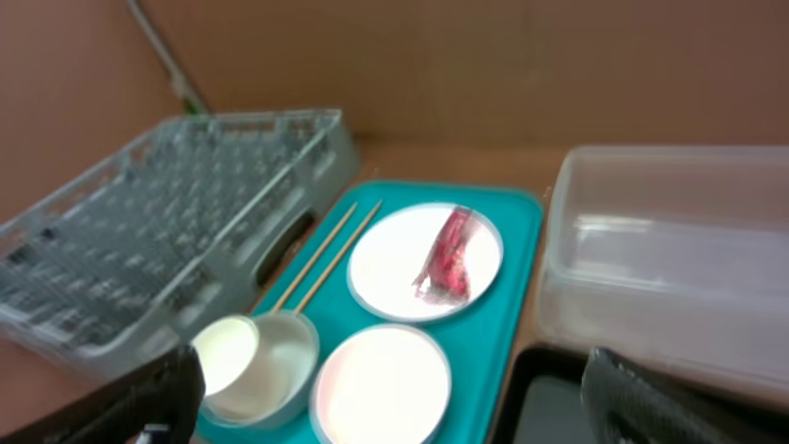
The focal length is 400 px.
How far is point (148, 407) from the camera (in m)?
0.075
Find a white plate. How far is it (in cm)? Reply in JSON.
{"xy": [382, 390], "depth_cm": 37.5}
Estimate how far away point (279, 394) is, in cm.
38.4
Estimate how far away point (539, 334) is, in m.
0.395
